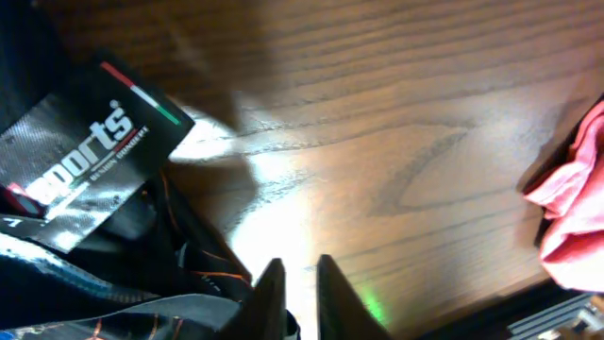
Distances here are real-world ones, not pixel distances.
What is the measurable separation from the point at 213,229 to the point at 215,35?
0.267 ft

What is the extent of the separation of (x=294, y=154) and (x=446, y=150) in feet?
0.266

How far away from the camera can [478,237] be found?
0.209 m

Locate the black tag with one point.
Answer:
[83,156]

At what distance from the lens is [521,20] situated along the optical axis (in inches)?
5.01

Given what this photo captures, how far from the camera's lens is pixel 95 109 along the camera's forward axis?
74mm

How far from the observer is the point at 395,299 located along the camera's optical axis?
0.220 m

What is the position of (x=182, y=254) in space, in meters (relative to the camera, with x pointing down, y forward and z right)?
(0.035, 0.126, -0.048)

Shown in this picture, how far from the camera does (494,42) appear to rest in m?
0.129

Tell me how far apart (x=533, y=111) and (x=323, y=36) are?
127mm

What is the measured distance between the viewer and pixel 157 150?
0.082 metres

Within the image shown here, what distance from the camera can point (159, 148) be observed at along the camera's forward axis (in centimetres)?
8.3

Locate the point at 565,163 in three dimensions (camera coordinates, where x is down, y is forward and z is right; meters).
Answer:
(-0.003, 0.180, 0.158)

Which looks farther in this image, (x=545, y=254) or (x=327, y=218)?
(x=545, y=254)

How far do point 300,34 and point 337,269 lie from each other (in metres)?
0.077

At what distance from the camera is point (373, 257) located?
0.603ft

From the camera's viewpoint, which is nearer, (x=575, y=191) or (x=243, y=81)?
(x=243, y=81)
